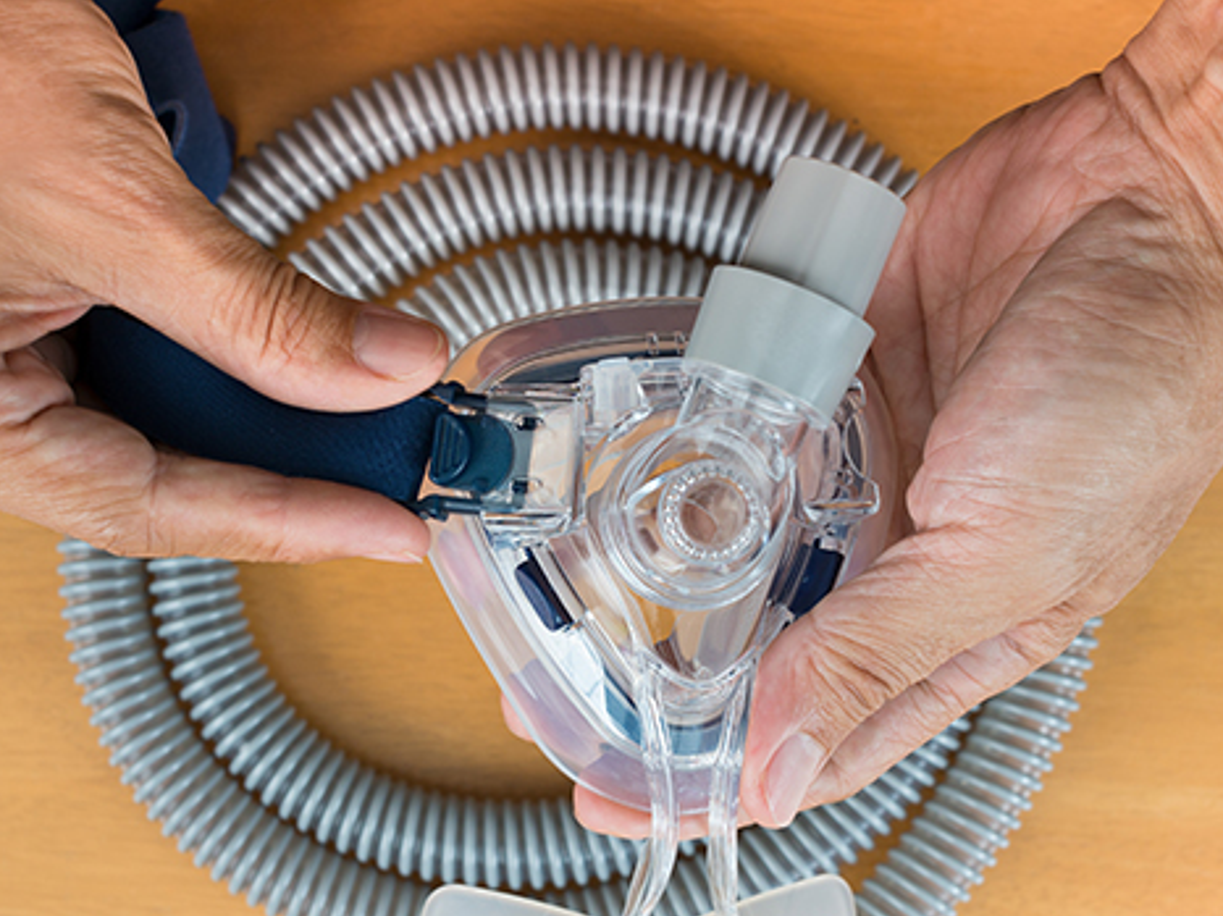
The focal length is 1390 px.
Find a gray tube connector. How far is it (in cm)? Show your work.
Pixel: (801, 284)
Endpoints: (759, 379), (854, 174)
Size in pixels = sqrt((854 - 759)^2 + (379 - 174)^2) = 226 px
Actual size ≈ 4.2 cm
Depth = focal length * actual size / size in pixels = 1390 * 4.2 / 226 = 25.8 cm
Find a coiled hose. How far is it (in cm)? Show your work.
Pixel: (636, 245)
Endpoints: (502, 883), (526, 48)
Size in pixels = sqrt((526 - 502)^2 + (883 - 48)^2) = 835 px
Actual size ≈ 24.6 cm
Depth = focal length * actual size / size in pixels = 1390 * 24.6 / 835 = 41.0 cm
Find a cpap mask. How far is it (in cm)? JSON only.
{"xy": [662, 625], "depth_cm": 31.5}
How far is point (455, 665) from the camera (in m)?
0.425
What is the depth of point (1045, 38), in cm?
42.0
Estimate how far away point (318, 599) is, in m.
0.425
